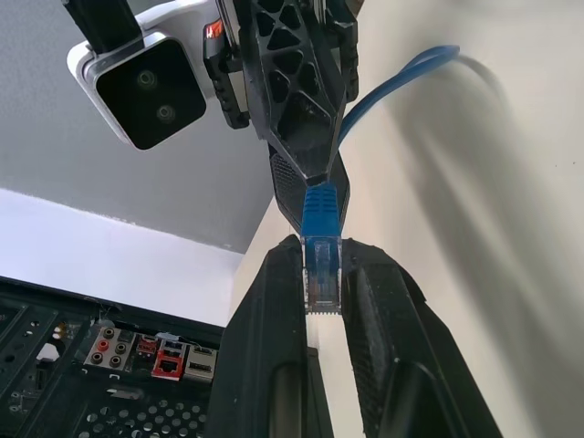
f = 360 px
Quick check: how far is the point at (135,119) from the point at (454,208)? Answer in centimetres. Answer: roughly 16.4 centimetres
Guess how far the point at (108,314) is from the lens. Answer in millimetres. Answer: roughly 264 millimetres
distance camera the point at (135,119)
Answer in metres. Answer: roughly 0.153 metres
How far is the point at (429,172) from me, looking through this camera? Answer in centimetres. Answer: roughly 22.5 centimetres
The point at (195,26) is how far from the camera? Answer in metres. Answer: roughly 0.152 metres
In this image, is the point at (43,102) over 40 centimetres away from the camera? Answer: yes
